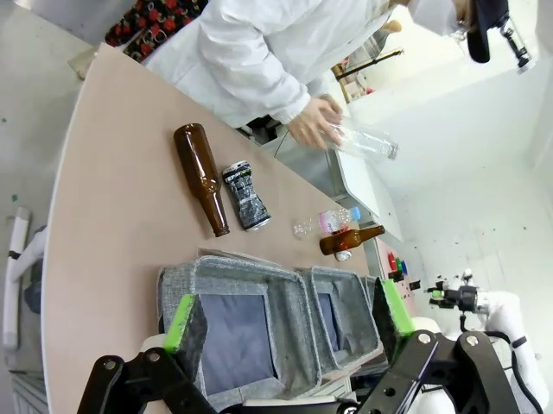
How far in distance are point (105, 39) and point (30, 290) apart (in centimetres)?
114.1

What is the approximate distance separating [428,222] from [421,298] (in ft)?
2.722

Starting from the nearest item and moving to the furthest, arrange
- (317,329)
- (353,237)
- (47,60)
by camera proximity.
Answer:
1. (317,329)
2. (353,237)
3. (47,60)

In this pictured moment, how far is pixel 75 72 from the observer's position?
1.219m

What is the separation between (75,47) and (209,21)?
4.274ft

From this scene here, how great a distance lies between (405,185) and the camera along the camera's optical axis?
3.172 meters

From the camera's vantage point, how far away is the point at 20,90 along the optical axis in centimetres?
93.4

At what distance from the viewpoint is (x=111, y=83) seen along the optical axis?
0.422 meters

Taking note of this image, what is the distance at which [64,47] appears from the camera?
3.848 ft

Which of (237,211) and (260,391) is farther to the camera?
(237,211)

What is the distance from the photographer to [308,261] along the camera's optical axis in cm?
80.5

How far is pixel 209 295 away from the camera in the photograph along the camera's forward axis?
0.464 meters

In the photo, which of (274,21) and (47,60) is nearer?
(274,21)

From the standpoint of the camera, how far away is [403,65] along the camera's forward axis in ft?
8.697

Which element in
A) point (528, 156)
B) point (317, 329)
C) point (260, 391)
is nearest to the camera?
point (260, 391)

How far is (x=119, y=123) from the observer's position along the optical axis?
1.378ft

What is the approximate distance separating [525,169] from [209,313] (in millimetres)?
3536

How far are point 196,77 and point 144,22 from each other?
84.9 cm

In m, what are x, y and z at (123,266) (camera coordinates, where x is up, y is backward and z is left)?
(-0.070, -0.361, 0.195)

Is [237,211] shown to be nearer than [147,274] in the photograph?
No

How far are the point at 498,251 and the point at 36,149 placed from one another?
3586 millimetres

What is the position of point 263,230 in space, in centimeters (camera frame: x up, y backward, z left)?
(-4.1, -67.1, 2.9)

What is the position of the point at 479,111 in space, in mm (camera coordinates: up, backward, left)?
(849, -2176, -1720)
